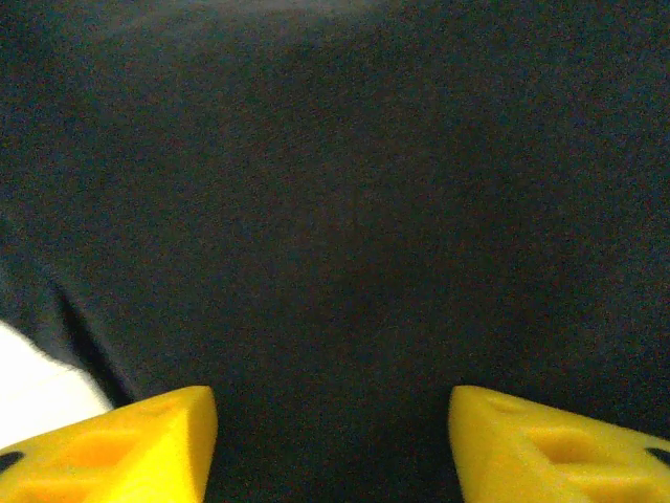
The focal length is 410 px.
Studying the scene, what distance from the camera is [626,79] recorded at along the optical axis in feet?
0.329

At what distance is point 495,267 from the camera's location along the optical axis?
9.8 centimetres

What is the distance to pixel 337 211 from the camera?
106 mm

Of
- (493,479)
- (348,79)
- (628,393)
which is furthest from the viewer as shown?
(348,79)

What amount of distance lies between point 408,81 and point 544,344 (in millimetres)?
74

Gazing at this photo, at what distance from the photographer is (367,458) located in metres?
0.097

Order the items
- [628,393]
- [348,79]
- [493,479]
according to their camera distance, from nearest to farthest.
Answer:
[493,479], [628,393], [348,79]

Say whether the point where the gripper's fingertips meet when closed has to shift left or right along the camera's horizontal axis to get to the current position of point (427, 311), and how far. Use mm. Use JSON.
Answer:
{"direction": "right", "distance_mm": 23}

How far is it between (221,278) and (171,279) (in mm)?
15

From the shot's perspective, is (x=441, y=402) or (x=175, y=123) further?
(x=175, y=123)

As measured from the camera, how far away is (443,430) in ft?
0.315

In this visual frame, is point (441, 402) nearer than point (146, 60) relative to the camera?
Yes

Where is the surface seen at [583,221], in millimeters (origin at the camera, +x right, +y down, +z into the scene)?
(60, -7, 97)

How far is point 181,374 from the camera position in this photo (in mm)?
110

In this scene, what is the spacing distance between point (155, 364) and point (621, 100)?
0.450ft

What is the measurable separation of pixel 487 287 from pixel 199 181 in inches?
3.22

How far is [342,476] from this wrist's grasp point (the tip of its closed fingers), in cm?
1.9

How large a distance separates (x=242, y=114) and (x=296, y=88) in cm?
1.7

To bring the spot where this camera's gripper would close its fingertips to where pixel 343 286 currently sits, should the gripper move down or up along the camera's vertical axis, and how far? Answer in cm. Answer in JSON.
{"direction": "up", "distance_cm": 2.7}

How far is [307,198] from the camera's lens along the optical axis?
0.108m

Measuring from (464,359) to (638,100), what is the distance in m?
0.076

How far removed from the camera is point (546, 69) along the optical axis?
10.3 centimetres

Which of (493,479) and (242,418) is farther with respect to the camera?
(242,418)

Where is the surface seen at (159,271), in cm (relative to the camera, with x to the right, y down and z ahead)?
(-4.7, 0.5, 11.4)

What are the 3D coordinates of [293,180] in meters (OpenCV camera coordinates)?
(-0.009, -0.019, 0.110)

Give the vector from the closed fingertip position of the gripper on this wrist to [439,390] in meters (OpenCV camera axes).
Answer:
(0.025, -0.003, 0.004)

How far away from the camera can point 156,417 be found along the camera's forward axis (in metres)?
0.075
